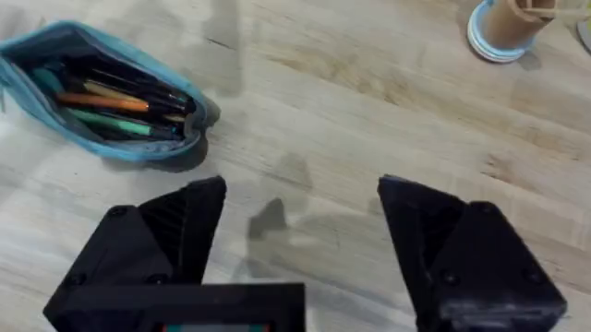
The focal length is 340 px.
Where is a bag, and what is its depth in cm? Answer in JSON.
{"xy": [55, 41], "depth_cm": 31.8}
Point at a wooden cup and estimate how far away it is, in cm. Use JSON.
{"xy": [510, 26], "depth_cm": 37.0}
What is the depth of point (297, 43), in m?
0.422
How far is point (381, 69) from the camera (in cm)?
41.9
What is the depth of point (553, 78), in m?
0.422
